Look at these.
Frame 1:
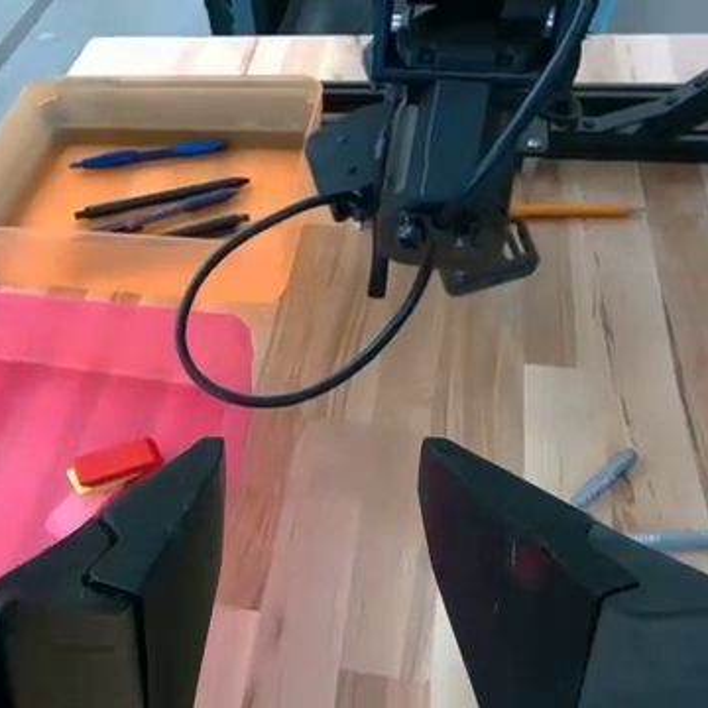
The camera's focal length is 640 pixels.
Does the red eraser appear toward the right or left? Left.
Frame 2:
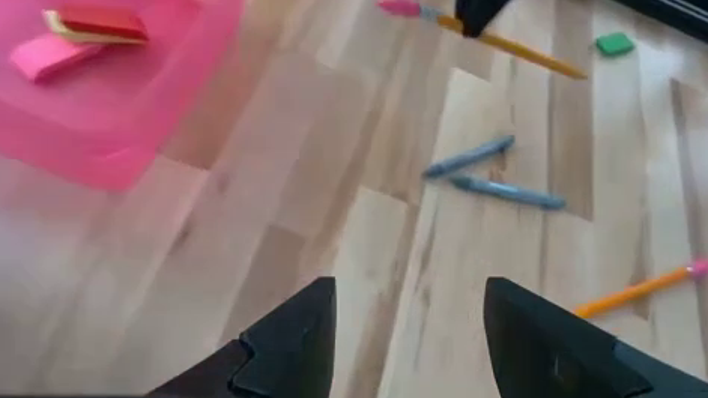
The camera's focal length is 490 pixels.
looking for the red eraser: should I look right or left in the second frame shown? Left.
